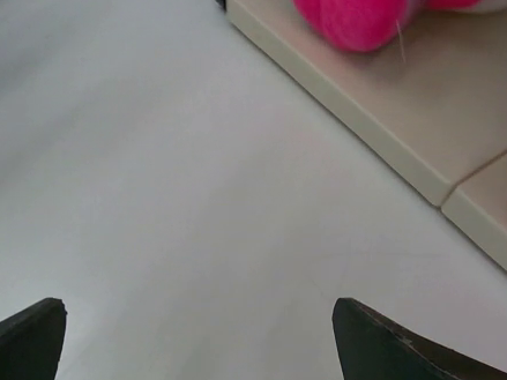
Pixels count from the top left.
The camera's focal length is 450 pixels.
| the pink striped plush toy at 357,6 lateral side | right |
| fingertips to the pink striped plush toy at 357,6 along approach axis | 7 inches |
